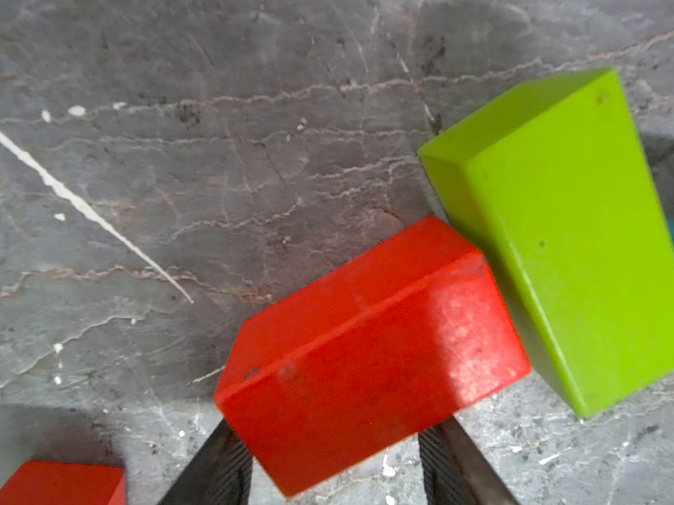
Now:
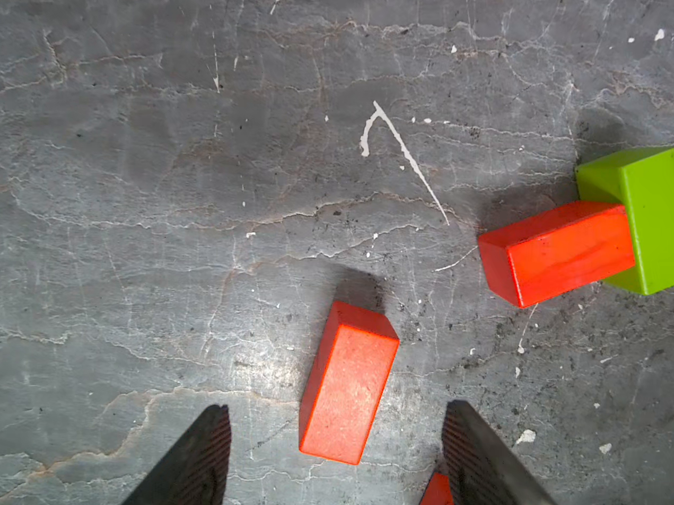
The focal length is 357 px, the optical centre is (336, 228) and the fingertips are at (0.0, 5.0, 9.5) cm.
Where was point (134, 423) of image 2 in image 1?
out of view
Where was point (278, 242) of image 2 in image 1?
out of view
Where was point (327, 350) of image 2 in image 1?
out of view
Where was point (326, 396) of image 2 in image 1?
out of view
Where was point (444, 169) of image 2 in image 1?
[147, 203]
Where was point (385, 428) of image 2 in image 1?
out of view
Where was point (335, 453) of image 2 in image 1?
out of view
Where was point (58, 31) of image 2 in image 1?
out of view
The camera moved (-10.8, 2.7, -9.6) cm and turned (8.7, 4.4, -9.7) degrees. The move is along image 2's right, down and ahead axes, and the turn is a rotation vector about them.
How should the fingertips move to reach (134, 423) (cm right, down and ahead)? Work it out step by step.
Same point in image 1: out of view, so can't triangulate
Estimated depth ~ 18.2 cm
Right of the camera ~ -10.3 cm
Down from the camera ~ 9.3 cm
Offset = (right, down, depth) - fingertips = (-10.3, 9.3, 18.2) - (0.0, 5.0, 9.5) = (-10.3, 4.3, 8.7) cm
Between the fingers? no
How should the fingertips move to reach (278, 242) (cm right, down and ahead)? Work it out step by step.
Same point in image 1: out of view, so can't triangulate
Estimated depth ~ 17.8 cm
Right of the camera = (x - centre x) * depth / focal length = (278 - 336) * 17.8 / 357 = -2.9 cm
Down from the camera = (y - centre y) * depth / focal length = (242 - 228) * 17.8 / 357 = 0.7 cm
Offset = (right, down, depth) - fingertips = (-2.9, 0.7, 17.8) - (0.0, 5.0, 9.5) = (-2.9, -4.3, 8.3) cm
Between the fingers? no
